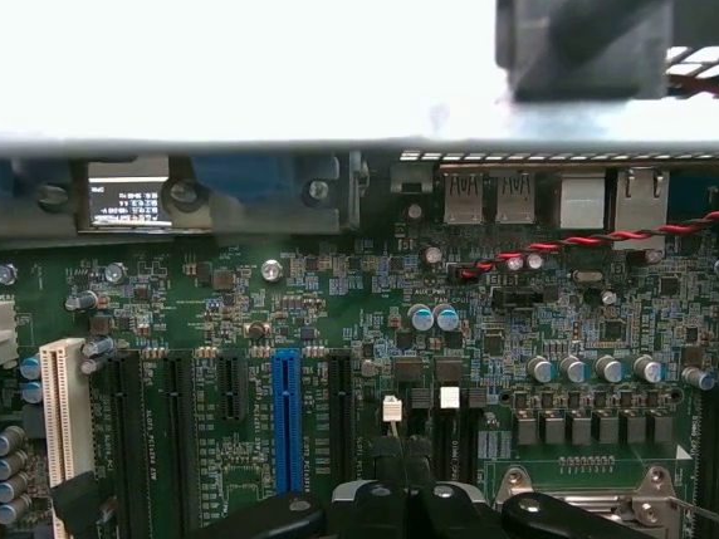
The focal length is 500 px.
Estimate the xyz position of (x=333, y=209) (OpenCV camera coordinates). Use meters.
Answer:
(-0.004, -0.009, 0.077)

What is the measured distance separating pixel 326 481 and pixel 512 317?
9.7 cm

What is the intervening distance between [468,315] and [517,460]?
61mm

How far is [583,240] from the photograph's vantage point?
0.495 feet

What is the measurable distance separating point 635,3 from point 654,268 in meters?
0.178

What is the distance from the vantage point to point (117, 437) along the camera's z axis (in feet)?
0.608

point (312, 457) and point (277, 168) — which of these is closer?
point (277, 168)

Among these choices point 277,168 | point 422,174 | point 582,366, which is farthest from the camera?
point 582,366

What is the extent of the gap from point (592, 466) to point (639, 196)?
4.20 inches

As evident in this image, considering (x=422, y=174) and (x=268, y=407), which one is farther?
(x=268, y=407)

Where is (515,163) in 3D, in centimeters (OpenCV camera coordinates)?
(4.6, -3.1, 14.7)

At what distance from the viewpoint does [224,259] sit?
18.6 cm

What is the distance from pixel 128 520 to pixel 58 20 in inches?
7.95

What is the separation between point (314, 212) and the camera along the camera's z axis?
7.7 cm

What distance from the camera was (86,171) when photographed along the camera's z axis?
0.252ft

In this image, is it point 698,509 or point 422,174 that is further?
point 698,509

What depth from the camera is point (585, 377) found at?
0.187 m

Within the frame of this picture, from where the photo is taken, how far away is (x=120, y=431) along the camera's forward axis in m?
0.183

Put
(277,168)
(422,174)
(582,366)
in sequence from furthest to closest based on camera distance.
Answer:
(582,366)
(422,174)
(277,168)

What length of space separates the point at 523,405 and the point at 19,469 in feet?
0.645

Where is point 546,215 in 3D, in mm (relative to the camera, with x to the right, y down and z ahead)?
(65, -19, 171)

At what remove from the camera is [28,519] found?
0.194 metres

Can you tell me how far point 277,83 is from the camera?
0.035 metres
